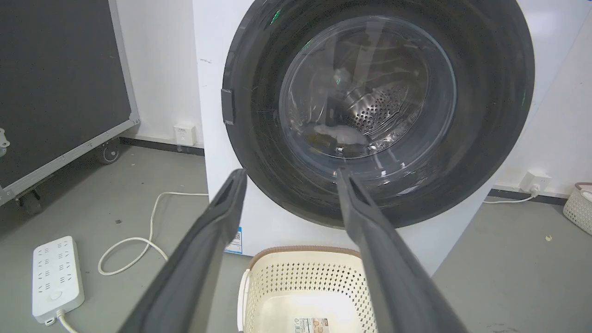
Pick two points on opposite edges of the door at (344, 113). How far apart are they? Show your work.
Physical size ≈ 48.1 cm
Edges: (223, 113), (527, 113)
Size in the image = 527 - 223 = 304 px
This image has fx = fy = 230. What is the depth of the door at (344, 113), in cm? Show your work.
Distance = focal length × physical size / size in the image = 230 × 48.1 / 304 = 36.4 cm
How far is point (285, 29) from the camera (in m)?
0.348
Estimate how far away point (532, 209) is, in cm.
98.6
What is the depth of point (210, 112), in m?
0.436
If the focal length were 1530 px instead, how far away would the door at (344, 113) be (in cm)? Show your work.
Distance = focal length × physical size / size in the image = 1530 × 48.1 / 304 = 242.1 cm
